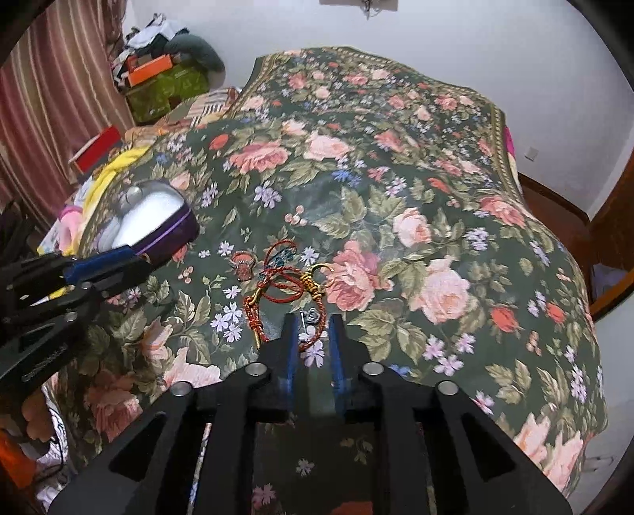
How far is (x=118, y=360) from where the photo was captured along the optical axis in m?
0.134

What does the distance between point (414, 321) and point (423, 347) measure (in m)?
0.021

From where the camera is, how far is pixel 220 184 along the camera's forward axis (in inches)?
9.30

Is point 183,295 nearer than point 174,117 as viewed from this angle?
Yes

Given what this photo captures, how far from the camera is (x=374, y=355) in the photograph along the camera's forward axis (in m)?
0.139

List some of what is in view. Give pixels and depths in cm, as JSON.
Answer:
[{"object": "silver earring", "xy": [313, 315], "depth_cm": 17.1}, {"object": "bedspread", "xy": [396, 139], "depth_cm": 33.8}, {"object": "tin", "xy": [170, 234], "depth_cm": 18.6}]

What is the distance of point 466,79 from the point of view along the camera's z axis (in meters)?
0.855

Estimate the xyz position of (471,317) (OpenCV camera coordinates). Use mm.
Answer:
(101, 35, 126)

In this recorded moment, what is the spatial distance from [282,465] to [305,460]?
1.3 centimetres

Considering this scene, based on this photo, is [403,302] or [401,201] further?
[401,201]

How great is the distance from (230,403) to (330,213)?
0.169 meters

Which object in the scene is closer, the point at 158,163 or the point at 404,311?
the point at 404,311

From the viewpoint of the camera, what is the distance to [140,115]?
116.9cm

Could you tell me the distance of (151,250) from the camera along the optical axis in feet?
0.584

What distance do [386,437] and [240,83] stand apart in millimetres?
1883

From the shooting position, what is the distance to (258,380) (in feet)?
0.239

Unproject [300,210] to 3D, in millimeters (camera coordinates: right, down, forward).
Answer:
(-7, -44, 205)

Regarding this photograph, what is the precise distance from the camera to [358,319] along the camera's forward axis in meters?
0.163
